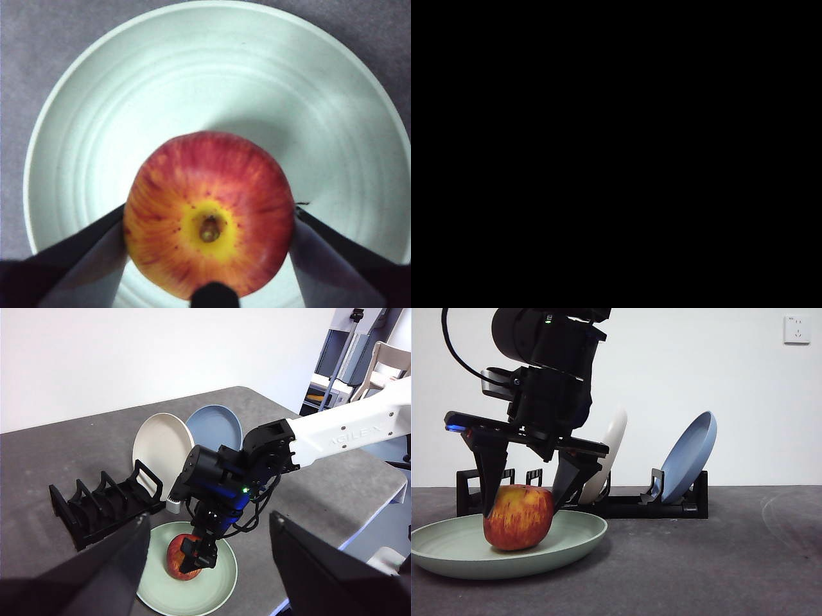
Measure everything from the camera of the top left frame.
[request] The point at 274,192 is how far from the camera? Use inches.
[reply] 4.0 inches
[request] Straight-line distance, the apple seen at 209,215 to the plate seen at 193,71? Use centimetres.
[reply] 9.4 centimetres
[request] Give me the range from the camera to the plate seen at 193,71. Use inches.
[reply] 6.4 inches
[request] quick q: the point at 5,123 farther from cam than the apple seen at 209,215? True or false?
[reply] True
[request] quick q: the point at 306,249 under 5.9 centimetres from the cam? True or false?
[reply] False
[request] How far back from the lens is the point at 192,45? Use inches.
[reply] 6.1 inches
